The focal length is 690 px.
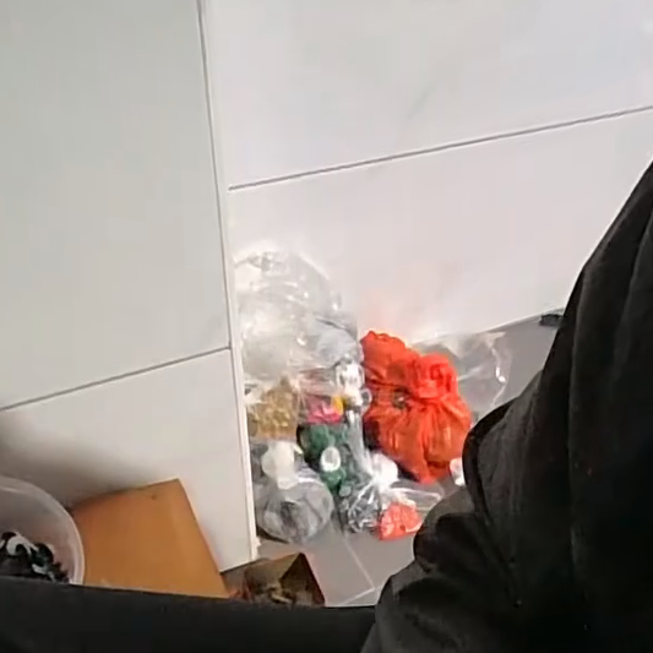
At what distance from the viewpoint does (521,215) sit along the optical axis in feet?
4.517

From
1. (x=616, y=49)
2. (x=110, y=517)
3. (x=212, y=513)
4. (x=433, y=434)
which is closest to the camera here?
(x=110, y=517)

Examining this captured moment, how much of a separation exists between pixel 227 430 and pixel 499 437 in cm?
53.1

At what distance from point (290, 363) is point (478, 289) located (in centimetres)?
59.2

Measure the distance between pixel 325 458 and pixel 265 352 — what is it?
21.1 cm

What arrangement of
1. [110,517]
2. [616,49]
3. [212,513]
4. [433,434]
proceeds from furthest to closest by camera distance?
[616,49]
[433,434]
[212,513]
[110,517]

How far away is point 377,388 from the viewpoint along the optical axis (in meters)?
1.173

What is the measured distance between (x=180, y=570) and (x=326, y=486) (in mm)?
369

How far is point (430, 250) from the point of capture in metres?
1.326

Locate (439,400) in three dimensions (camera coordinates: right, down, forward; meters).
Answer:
(0.183, 0.126, 1.113)

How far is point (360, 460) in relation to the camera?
108.4cm

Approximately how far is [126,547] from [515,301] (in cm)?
111.1

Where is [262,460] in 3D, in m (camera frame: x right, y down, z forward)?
(-0.094, 0.204, 1.018)

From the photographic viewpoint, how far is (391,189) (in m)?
1.146

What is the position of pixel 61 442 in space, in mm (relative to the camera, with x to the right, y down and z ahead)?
(-267, 123, 707)

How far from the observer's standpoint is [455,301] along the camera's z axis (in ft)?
4.796

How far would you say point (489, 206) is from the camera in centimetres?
131.5

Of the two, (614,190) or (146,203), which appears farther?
(614,190)

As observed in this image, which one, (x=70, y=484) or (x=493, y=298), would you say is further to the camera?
(x=493, y=298)

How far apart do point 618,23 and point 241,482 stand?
96.8 cm

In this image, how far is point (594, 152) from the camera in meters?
1.325

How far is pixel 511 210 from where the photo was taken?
4.448ft

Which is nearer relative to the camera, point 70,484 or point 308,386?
point 70,484
